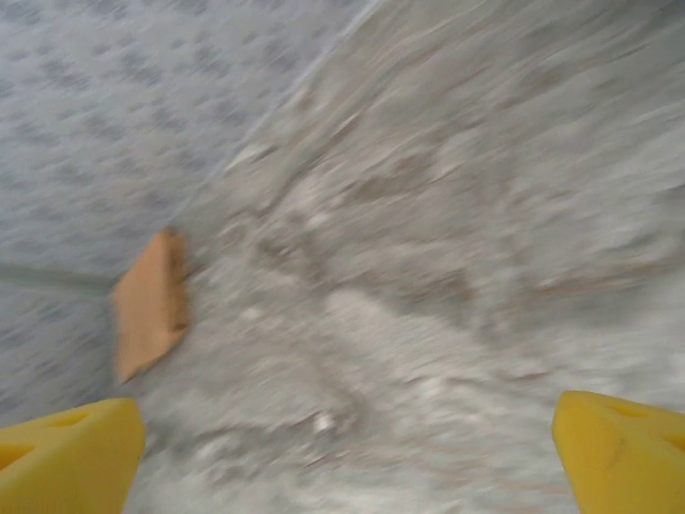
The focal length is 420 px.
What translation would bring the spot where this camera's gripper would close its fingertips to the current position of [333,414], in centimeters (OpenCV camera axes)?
(-1.1, 12.0, 31.8)

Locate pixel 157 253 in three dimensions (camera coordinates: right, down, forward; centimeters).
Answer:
(-30.7, -0.7, 68.8)

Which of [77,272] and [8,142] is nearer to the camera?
[8,142]

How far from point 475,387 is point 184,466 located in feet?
1.486

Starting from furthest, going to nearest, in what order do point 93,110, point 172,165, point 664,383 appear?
1. point 172,165
2. point 93,110
3. point 664,383

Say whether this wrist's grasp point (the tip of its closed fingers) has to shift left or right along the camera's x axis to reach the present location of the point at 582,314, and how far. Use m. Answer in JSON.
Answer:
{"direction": "right", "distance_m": 0.160}

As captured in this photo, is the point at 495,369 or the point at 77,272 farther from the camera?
the point at 77,272

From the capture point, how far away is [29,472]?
2.50 inches

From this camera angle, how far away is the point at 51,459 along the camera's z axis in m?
0.068

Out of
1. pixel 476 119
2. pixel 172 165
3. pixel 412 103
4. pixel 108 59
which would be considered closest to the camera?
pixel 476 119

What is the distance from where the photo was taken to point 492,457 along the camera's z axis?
0.302 metres

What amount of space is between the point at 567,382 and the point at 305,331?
10.45 inches

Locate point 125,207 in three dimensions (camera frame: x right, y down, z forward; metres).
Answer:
(-0.383, -0.088, 0.728)

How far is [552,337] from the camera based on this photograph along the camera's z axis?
0.290 metres

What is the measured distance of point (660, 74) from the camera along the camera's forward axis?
27.6cm

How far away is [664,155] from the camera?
0.266 metres

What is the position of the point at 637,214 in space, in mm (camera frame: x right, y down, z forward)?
(191, -28, 270)

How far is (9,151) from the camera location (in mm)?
574

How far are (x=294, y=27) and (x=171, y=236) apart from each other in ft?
1.259

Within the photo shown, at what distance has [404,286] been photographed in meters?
0.384

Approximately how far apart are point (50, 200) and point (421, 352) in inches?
25.61

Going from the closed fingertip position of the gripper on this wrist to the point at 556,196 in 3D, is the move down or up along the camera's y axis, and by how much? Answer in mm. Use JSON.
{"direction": "up", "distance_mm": 80}

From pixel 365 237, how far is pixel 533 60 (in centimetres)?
21.3

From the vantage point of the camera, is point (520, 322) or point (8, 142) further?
point (8, 142)

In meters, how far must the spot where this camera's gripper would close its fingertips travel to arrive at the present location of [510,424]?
0.252

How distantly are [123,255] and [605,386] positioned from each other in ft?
2.820

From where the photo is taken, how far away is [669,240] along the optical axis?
0.256 metres
